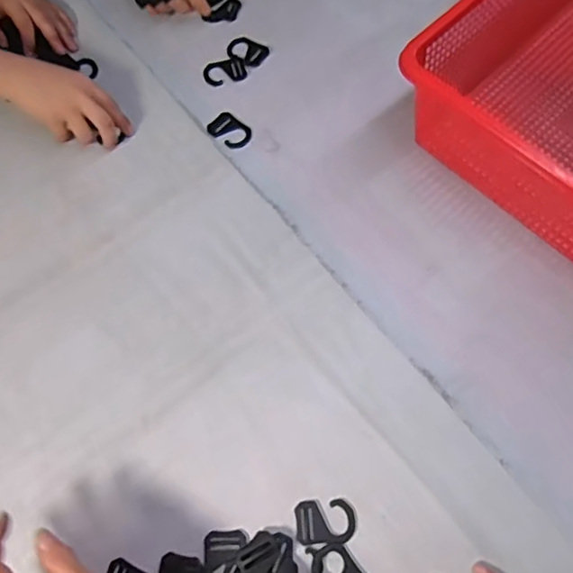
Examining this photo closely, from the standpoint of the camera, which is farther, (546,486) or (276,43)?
(276,43)

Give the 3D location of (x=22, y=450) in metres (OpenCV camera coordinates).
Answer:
(-0.236, 0.147, 0.509)

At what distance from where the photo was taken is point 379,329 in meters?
0.553

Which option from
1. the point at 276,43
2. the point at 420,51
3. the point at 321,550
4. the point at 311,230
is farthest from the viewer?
the point at 276,43

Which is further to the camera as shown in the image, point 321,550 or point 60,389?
point 60,389

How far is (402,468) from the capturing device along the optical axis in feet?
1.642

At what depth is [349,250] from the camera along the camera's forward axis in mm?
578

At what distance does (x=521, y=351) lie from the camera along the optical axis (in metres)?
0.537

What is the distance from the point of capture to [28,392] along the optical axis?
1.736 ft

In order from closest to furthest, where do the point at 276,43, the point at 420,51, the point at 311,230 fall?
the point at 420,51 → the point at 311,230 → the point at 276,43

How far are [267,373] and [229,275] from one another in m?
0.107

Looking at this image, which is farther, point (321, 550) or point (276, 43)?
point (276, 43)

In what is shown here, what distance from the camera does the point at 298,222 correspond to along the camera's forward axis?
1.945 ft

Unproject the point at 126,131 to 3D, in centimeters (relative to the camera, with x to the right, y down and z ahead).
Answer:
(-17.9, -17.4, 63.8)

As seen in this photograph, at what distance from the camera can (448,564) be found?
46.9 cm

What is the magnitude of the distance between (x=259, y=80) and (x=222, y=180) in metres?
0.146

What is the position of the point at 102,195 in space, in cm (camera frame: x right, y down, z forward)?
(-19.8, -9.8, 61.1)

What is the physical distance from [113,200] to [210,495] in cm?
31.8

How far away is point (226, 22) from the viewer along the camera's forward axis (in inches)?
27.94

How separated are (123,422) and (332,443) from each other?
190mm

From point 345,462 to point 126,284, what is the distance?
273mm

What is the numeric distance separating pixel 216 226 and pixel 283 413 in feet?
0.664

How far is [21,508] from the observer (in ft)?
1.587
